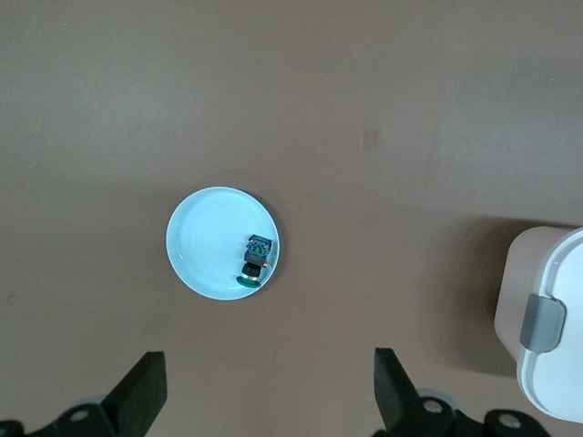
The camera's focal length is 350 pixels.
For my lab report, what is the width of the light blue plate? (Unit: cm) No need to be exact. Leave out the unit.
19
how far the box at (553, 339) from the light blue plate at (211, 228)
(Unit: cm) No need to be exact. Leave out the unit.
48
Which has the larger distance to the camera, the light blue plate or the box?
light blue plate
